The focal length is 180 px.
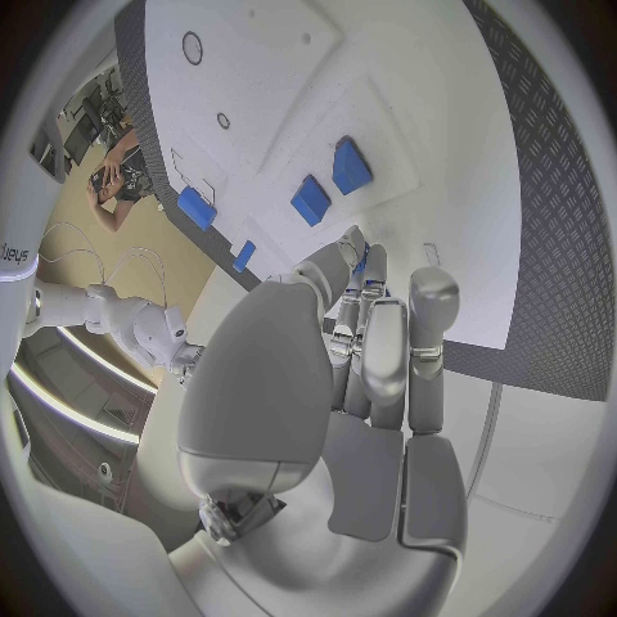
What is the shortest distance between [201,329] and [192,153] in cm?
167.0

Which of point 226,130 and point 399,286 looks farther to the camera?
point 399,286

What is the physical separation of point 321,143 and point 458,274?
0.387ft

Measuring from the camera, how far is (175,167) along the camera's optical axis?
0.151 meters

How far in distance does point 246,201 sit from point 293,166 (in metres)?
0.096

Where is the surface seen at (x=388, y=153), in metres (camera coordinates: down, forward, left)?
(-0.063, 0.069, -0.039)

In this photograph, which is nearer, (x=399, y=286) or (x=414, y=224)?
(x=414, y=224)

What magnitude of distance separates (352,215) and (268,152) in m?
0.072

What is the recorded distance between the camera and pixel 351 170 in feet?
0.250

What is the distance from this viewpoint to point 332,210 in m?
0.118

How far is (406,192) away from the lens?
7.9 cm

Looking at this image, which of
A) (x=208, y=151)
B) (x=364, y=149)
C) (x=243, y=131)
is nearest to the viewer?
(x=364, y=149)

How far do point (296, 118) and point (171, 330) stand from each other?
1.152 feet

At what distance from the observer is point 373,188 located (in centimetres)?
8.8

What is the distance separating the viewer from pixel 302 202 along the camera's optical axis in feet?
0.335

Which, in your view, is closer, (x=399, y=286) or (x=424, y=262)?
(x=424, y=262)

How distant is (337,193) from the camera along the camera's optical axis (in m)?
0.104

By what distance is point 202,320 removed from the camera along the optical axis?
1.517 metres

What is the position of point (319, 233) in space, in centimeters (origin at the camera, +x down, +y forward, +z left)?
(-5.8, 15.6, -0.8)

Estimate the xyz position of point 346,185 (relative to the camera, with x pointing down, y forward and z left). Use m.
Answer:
(-0.051, 0.080, -0.018)

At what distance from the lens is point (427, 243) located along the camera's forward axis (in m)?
0.101

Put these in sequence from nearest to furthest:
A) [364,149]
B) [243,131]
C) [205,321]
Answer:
1. [364,149]
2. [243,131]
3. [205,321]

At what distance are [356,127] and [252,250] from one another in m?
0.193
